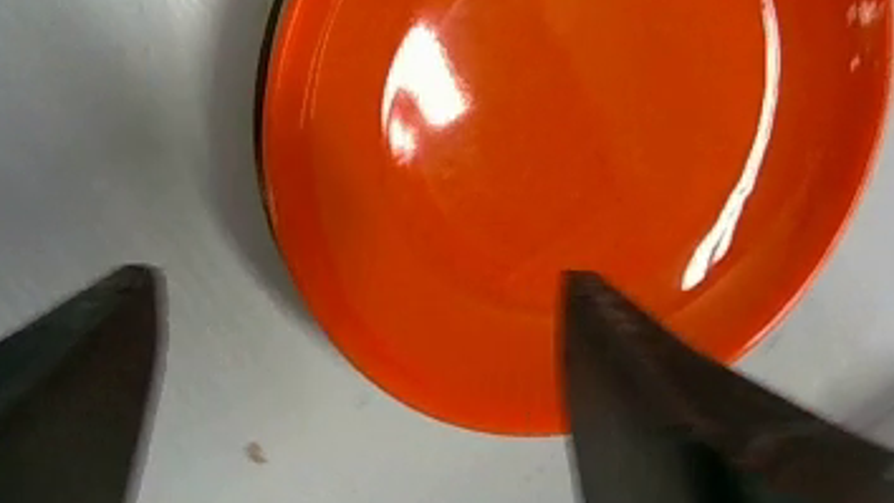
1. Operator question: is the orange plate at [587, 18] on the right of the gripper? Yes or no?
yes
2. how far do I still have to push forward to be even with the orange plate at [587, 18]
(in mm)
about 88 mm
